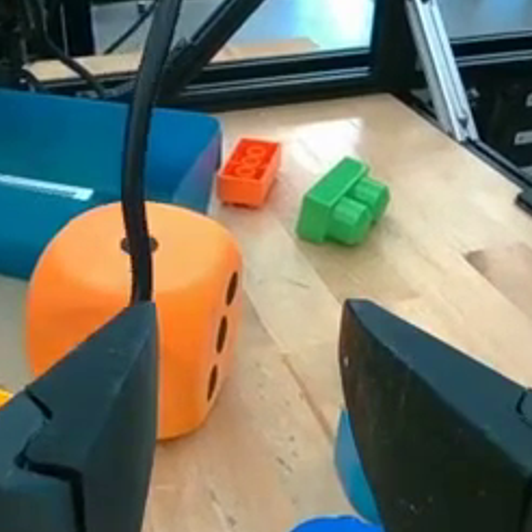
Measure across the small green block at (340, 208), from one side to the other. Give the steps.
Physical span ~ 4.4 cm
Edges: (315, 183), (366, 234)
Span in pixels = sqrt((366 - 315)**2 + (234 - 183)**2) = 72 px
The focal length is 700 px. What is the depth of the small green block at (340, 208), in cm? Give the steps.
Distance = focal length * physical span / span in pixels = 700 * 4.4 / 72 = 42.8 cm
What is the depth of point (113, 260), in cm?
29.3
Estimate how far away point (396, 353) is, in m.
0.084
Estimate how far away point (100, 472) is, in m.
0.066
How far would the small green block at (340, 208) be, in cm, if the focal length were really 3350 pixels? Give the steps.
Distance = focal length * physical span / span in pixels = 3350 * 4.4 / 72 = 204.7 cm
